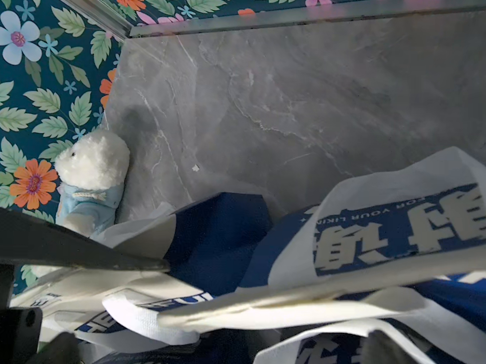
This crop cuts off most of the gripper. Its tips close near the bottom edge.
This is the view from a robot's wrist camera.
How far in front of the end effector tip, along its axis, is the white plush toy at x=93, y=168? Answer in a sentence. The along-axis distance from the fingertips to the white plush toy at x=93, y=168 works out to 38.4 centimeters.
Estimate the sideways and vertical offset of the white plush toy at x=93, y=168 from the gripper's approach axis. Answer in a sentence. The alignment correction needed for the white plush toy at x=93, y=168 in the gripper's own frame is 20.1 centimeters to the left and 11.8 centimeters down.
